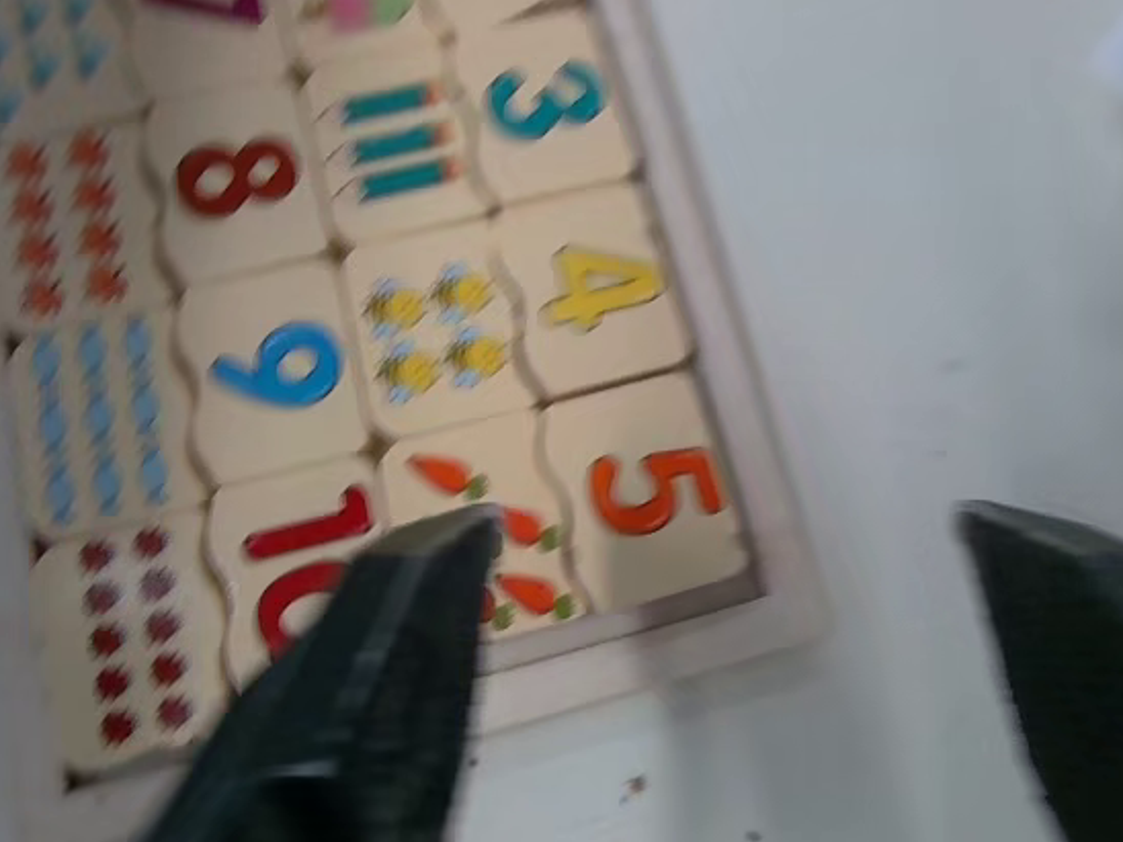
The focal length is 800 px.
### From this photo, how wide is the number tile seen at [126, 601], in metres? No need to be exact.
About 0.03 m across.

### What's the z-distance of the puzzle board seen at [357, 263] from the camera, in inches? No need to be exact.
I'd say 5 in.

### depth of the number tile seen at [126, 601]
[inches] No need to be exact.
Approximately 5 in.

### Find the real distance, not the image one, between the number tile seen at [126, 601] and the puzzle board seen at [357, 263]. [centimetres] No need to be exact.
7 cm or so.

